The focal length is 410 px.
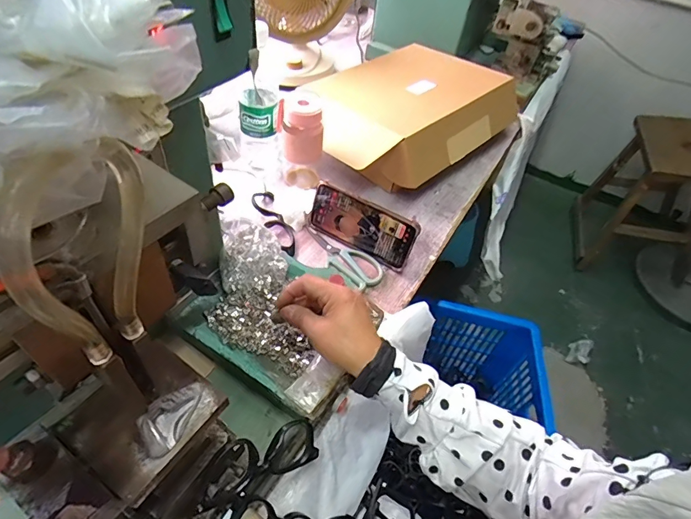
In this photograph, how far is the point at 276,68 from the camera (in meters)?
0.892

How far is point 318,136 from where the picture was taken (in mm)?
674

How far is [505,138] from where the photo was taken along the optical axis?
882 millimetres

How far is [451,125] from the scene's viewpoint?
0.865 meters

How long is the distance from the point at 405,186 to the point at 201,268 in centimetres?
39.1

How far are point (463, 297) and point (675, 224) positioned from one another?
1.161 meters

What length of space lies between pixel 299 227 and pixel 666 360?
1.539m

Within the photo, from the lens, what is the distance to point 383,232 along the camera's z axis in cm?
59.4

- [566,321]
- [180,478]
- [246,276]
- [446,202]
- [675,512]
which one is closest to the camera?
[675,512]

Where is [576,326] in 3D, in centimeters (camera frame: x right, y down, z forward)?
(86.6, 24.9, 153.2)

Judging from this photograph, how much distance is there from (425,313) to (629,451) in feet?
3.834

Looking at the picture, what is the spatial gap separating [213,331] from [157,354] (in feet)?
0.483

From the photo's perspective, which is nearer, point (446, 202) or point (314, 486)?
point (314, 486)

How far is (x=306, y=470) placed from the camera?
0.415m

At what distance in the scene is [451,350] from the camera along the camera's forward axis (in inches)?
44.96

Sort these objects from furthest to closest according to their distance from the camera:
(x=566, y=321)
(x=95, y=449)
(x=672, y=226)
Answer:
(x=672, y=226), (x=566, y=321), (x=95, y=449)

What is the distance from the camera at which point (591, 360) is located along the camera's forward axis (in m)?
1.404

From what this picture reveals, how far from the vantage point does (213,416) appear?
0.268m

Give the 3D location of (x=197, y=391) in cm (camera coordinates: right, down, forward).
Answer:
(-9.7, 8.7, 26.9)

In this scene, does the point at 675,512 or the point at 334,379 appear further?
the point at 334,379

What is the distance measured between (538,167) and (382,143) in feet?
6.017

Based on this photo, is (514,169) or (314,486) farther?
(514,169)

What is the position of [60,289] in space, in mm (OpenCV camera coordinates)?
(-106, 11, 152)
